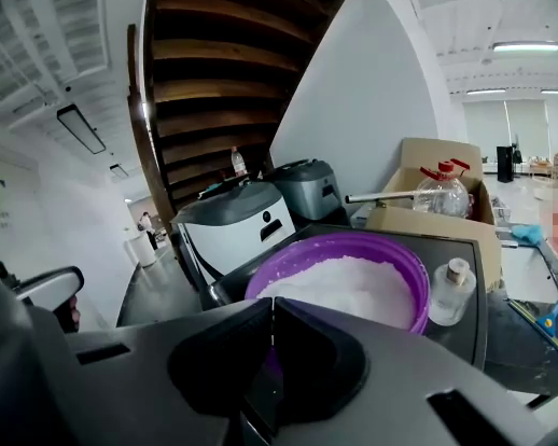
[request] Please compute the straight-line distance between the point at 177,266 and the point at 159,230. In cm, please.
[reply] approximately 315.6 centimeters
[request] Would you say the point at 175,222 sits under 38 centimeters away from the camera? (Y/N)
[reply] N
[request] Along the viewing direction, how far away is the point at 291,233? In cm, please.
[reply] approximately 89.2 centimeters
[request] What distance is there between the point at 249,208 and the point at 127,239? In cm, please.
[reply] approximately 420.2 centimeters
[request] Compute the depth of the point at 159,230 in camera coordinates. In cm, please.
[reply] approximately 502.4 centimeters
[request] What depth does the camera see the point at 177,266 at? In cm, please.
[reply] approximately 286.8 centimeters
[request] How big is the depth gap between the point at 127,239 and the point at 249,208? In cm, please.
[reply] approximately 232.8 centimeters
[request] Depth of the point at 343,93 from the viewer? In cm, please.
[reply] approximately 104.5 centimeters
